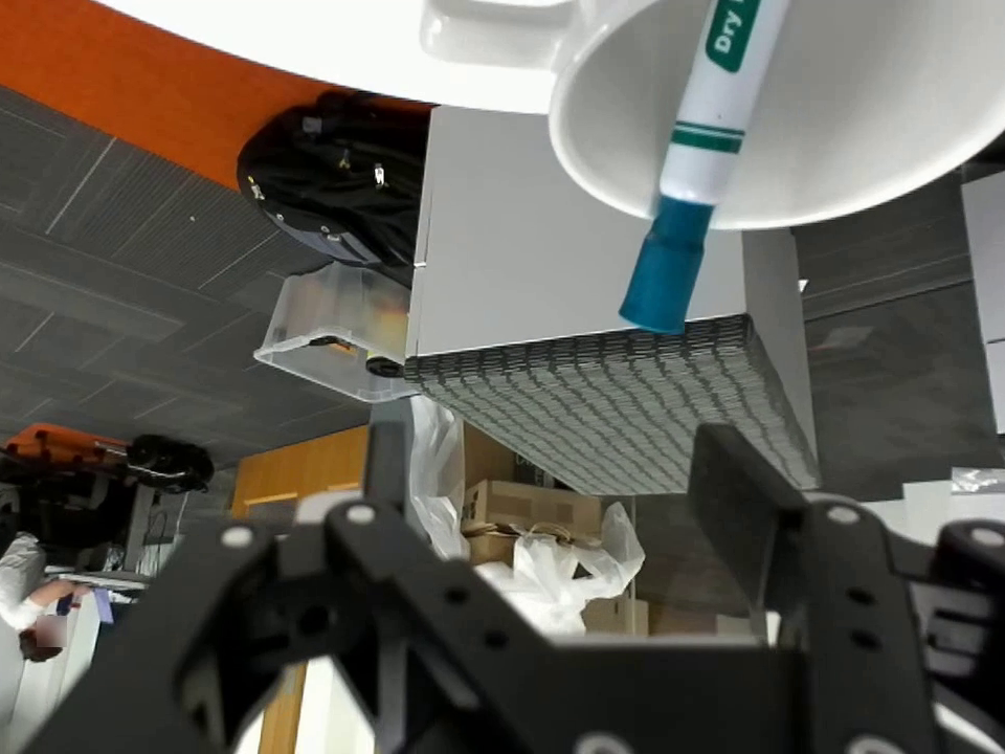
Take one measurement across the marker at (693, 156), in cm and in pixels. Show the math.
True size ≈ 1.6 cm
Opposite edges: (667, 148), (730, 169)
Apparent size = √((730 − 667)² + (169 − 148)²) = 66 px
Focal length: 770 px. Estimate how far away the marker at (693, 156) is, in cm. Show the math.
Distance = focal length × true size ÷ apparent size = 770 × 1.6 ÷ 66 = 18.7 cm
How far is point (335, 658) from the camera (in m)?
0.118
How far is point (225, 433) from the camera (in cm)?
417.7
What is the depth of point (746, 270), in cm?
93.7
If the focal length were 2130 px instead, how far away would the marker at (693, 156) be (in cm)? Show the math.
Distance = focal length × true size ÷ apparent size = 2130 × 1.6 ÷ 66 = 51.6 cm
